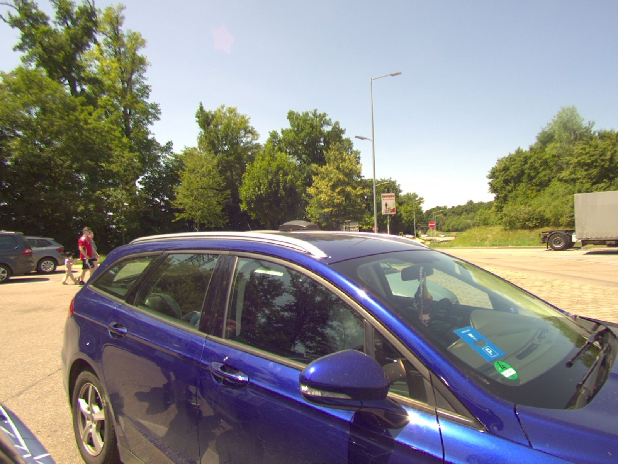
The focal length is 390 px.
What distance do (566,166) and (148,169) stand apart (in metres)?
46.9

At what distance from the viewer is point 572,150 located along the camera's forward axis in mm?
41614

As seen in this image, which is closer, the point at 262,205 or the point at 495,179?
the point at 262,205

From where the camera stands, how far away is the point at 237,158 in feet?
166

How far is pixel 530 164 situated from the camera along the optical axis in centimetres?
4445

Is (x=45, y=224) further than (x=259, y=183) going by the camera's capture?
No

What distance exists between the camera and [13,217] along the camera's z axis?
83.4 feet

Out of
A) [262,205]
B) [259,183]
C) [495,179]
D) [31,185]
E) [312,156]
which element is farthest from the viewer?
[312,156]

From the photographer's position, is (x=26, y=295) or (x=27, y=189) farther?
(x=27, y=189)

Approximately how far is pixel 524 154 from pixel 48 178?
51240 mm

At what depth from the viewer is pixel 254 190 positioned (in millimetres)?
34761

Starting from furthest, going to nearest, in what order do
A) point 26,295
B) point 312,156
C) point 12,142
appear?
1. point 312,156
2. point 12,142
3. point 26,295

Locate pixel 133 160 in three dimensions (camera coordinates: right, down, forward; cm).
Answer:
(-1391, -555, 3087)

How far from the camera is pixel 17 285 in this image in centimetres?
1279

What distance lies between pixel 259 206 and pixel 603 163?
30884mm

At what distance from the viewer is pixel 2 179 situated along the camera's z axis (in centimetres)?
2568

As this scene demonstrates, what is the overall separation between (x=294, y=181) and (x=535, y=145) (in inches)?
1676

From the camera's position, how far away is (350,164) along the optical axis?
2442 centimetres

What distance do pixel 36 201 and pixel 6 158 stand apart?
5.53 metres

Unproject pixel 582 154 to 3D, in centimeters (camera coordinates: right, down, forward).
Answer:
(2661, -738, 3701)

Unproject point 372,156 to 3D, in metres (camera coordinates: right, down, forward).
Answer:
(4.52, -5.14, 27.07)

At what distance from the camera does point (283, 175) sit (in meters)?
35.4

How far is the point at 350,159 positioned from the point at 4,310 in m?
19.5
